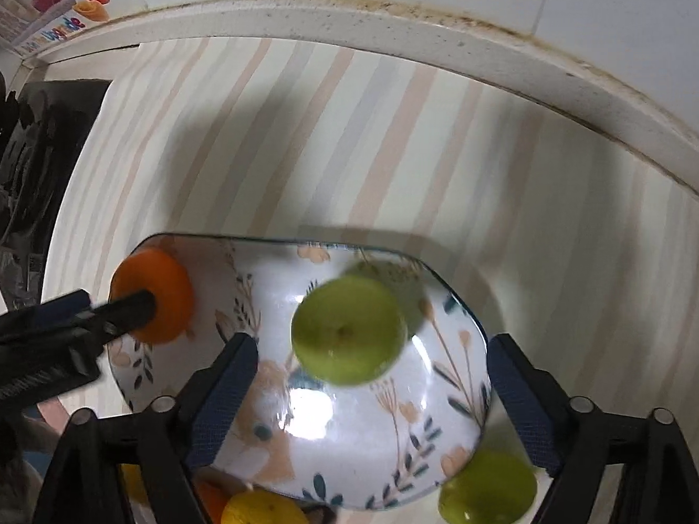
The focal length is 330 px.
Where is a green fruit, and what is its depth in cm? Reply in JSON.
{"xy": [347, 327], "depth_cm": 12.5}
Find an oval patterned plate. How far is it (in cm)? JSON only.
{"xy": [379, 443], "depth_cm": 17.0}
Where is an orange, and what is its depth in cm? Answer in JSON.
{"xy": [152, 270], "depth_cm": 16.4}
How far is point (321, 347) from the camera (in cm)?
12.6
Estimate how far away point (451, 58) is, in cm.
18.9
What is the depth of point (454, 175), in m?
0.193
